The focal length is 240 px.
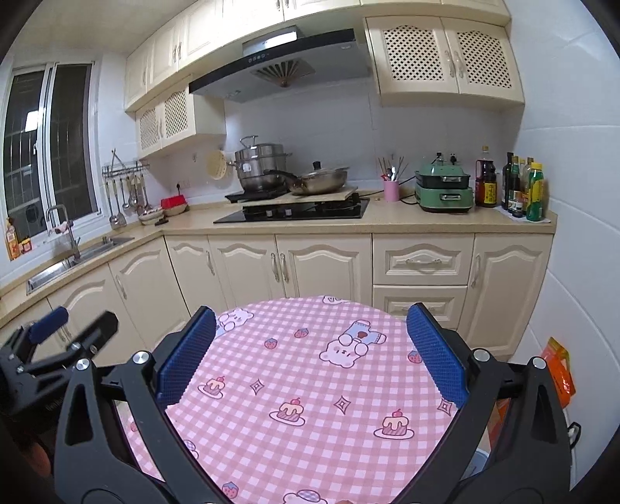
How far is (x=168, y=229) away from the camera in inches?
49.33

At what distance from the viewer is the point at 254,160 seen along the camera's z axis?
1175 millimetres

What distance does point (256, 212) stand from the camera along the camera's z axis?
124.3cm

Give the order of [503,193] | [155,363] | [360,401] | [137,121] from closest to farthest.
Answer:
[155,363], [360,401], [503,193], [137,121]

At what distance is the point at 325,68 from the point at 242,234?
0.955 metres

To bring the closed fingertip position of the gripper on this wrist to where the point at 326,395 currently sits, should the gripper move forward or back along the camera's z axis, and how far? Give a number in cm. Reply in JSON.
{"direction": "forward", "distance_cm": 18.0}

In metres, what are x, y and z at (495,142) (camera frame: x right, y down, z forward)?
(1.061, -0.561, 0.995)

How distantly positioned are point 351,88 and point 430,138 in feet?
1.748

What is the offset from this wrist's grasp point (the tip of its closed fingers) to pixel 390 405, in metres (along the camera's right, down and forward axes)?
(0.113, 0.204, 0.142)

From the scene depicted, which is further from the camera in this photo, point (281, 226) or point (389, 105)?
point (389, 105)

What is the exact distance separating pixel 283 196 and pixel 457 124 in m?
1.060

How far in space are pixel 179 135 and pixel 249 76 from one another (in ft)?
2.136

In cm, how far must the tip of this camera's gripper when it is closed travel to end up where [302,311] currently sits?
42.8

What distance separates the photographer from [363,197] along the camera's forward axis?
4.368ft

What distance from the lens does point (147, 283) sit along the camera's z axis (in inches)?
45.00

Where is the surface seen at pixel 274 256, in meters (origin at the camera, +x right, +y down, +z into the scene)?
(-0.162, 0.074, 1.043)

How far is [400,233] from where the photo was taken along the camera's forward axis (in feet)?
2.739

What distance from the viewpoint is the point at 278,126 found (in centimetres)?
140.1

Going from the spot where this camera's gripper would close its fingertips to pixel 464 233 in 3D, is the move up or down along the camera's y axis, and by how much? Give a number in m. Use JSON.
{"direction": "up", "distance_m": 0.057}

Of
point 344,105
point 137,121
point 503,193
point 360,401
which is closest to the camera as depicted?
point 360,401

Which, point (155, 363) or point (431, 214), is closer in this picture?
point (155, 363)

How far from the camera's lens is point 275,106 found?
4.473ft

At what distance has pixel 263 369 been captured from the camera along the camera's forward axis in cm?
37.3

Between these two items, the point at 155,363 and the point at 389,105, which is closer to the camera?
the point at 155,363

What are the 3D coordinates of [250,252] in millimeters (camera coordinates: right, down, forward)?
(-283, 61, 1083)

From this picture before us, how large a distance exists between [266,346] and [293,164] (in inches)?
48.12

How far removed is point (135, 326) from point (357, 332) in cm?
128.3
